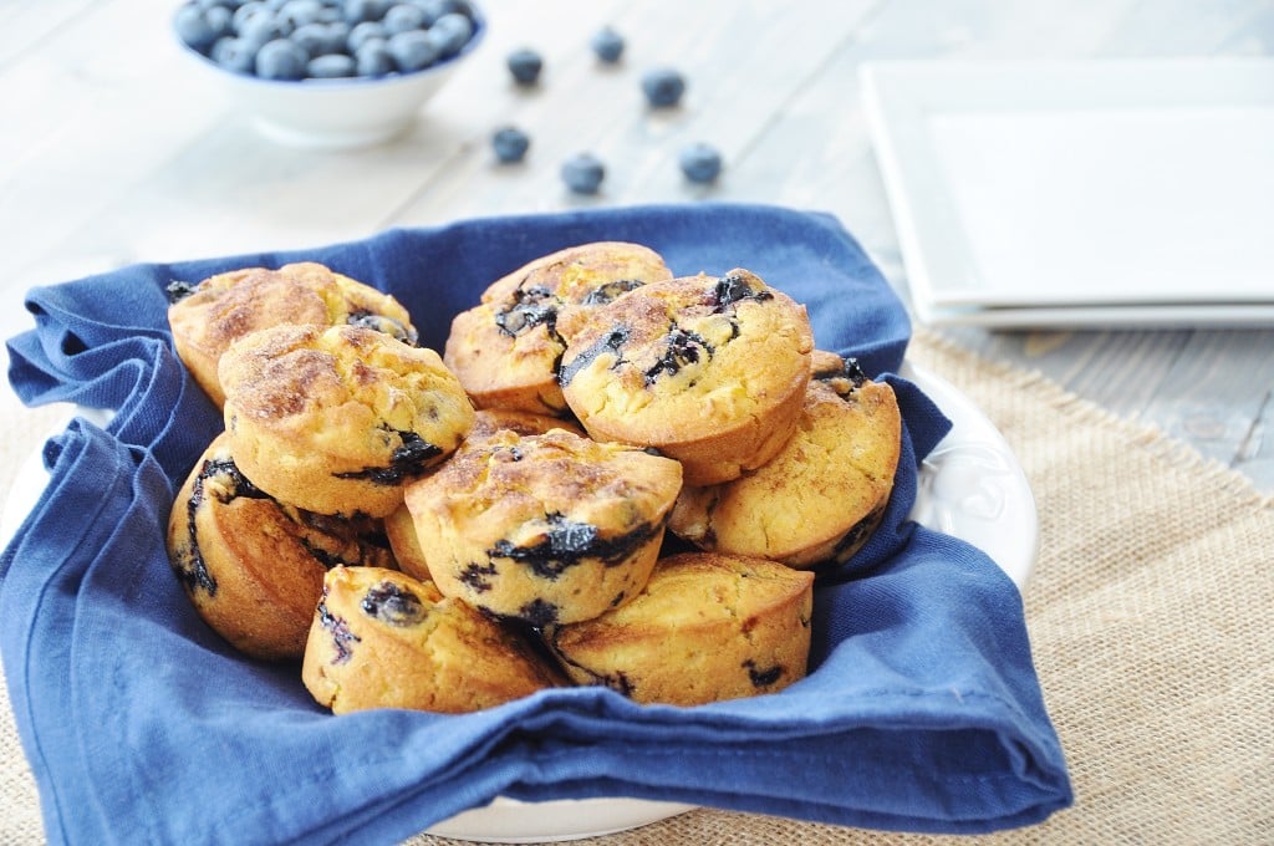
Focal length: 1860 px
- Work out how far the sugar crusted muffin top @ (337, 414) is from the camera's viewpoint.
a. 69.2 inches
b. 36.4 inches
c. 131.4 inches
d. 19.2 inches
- d
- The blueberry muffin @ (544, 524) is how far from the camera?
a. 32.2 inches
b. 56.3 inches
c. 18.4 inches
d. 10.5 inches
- c
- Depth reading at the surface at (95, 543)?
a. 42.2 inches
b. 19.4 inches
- b
